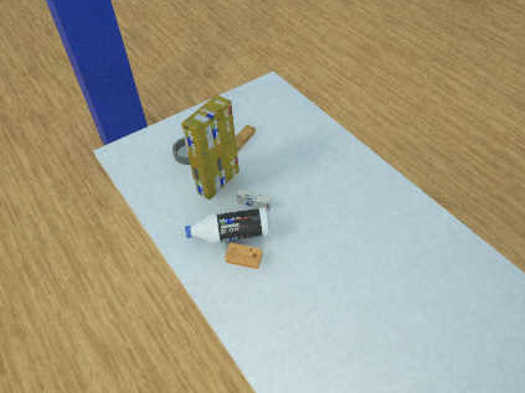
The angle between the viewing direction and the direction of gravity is 41 deg.
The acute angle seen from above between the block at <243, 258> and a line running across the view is 16 deg.
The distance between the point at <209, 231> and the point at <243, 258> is 10.5 cm.
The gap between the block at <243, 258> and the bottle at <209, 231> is 1.0 cm.
